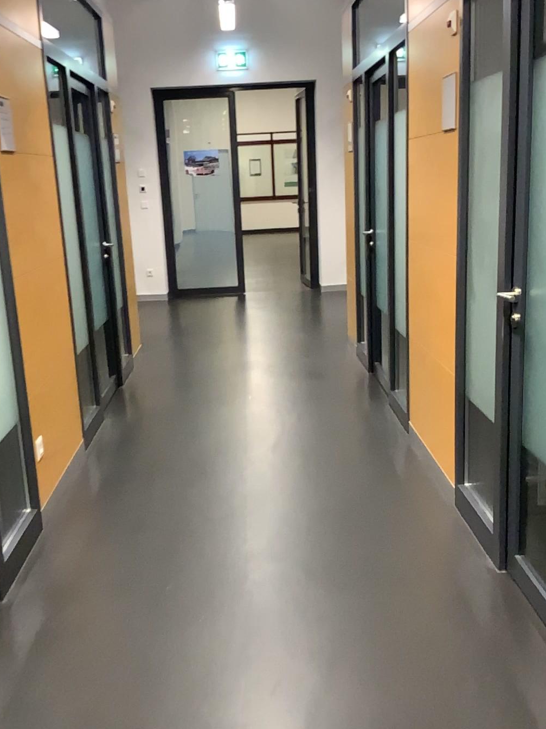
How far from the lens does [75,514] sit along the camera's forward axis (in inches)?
153

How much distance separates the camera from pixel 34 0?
4.18 m

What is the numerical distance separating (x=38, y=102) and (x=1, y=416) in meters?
1.58

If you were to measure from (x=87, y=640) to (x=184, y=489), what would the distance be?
4.51 feet

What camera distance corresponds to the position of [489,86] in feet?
10.2

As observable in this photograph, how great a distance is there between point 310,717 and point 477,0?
250 cm

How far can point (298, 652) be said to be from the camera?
264cm

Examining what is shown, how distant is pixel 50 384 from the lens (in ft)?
13.2

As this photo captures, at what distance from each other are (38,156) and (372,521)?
225cm

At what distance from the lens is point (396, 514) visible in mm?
3694

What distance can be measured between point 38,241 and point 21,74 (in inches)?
29.2

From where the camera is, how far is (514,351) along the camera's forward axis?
290 centimetres

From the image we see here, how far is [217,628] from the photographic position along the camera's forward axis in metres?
2.82

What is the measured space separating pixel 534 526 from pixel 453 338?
2.94 feet

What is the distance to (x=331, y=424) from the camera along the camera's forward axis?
499 centimetres

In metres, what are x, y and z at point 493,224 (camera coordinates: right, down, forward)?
(0.76, -0.48, 3.03)

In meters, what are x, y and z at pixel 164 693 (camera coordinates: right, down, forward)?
(-0.31, 0.94, 2.47)

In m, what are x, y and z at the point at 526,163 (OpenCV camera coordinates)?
(0.80, -0.63, 2.78)
